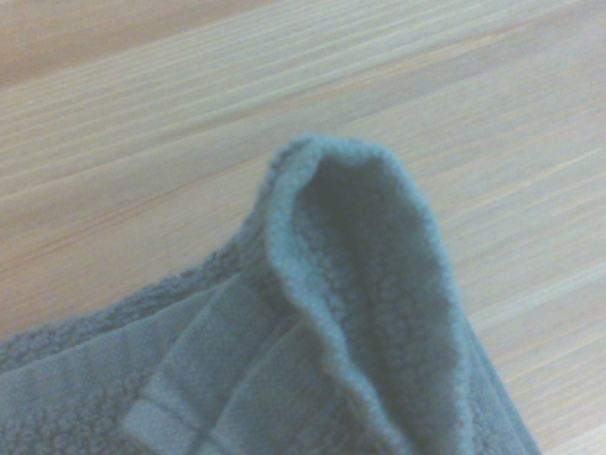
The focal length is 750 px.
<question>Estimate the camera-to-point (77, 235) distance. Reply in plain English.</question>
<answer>Around 24.5 cm.</answer>
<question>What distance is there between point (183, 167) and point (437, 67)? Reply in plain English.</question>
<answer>I'd say 10.1 cm.</answer>
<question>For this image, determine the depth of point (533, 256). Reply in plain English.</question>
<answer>Somewhere near 26.4 cm.</answer>
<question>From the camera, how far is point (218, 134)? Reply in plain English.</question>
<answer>26.1 cm, roughly.</answer>
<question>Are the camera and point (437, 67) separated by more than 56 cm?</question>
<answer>No</answer>
